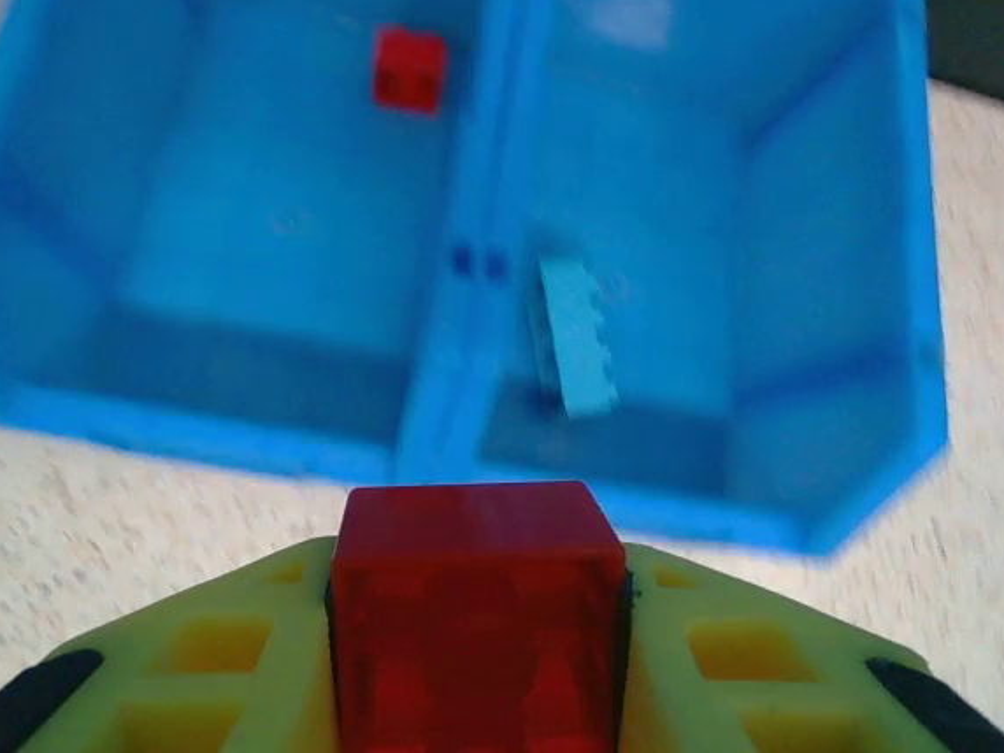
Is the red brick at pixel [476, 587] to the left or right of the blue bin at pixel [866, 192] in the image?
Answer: Left
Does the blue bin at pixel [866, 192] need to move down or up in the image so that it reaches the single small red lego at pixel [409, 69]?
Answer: Up
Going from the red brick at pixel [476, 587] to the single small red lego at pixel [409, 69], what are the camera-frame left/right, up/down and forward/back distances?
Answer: Left: 2.8 cm; up: 14.4 cm; forward: 23.8 cm
